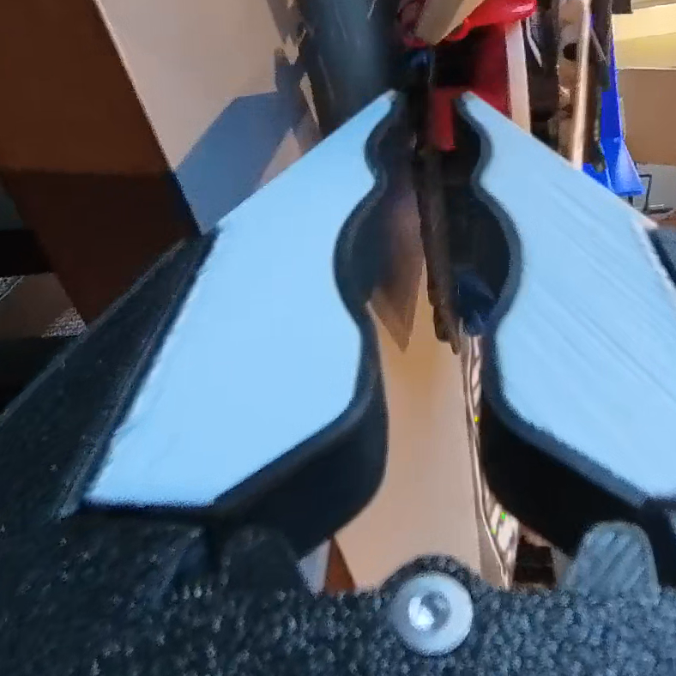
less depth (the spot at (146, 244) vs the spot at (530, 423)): spot at (530, 423)
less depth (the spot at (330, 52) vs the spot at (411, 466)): spot at (330, 52)
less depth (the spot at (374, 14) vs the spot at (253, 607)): spot at (253, 607)
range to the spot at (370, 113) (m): 0.120
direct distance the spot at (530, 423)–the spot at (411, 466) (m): 0.163
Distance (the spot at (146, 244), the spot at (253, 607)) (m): 0.077
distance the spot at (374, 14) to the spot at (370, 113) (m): 0.105
